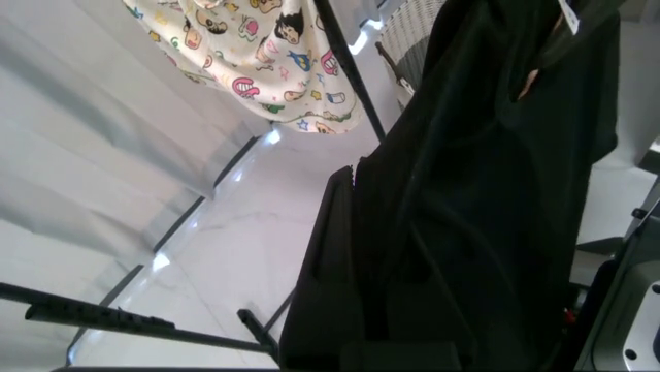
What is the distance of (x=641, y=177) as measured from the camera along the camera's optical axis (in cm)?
93.4

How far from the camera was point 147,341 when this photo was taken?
131.3cm

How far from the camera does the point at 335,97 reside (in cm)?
56.8

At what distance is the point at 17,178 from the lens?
3.575ft

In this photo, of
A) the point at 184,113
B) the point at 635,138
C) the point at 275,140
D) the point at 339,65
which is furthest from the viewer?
the point at 275,140

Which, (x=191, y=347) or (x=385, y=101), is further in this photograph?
(x=385, y=101)

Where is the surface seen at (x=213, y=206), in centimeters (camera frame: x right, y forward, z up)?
(-53.2, 155.3, -8.0)

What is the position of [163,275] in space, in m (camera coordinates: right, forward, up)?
(-0.728, 1.469, -0.381)

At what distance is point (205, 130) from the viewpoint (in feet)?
4.895

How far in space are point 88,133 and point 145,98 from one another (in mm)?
233

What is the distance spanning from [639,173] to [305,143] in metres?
1.156

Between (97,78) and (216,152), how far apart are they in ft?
1.806

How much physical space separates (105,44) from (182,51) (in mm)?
710

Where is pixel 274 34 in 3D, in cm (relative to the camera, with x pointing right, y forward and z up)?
(-8.0, 49.3, 22.8)

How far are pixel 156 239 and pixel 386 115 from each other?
116.9 cm

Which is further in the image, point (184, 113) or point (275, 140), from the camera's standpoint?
point (275, 140)

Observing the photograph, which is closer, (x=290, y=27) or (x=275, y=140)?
(x=290, y=27)

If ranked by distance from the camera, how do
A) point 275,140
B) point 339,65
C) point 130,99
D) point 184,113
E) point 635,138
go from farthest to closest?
point 275,140, point 184,113, point 130,99, point 635,138, point 339,65

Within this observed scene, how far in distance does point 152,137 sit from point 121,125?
0.124m

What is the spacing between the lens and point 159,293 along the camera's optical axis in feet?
4.680

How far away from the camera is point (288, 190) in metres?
1.427

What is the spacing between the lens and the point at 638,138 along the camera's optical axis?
0.984 metres

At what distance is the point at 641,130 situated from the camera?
99.3 cm
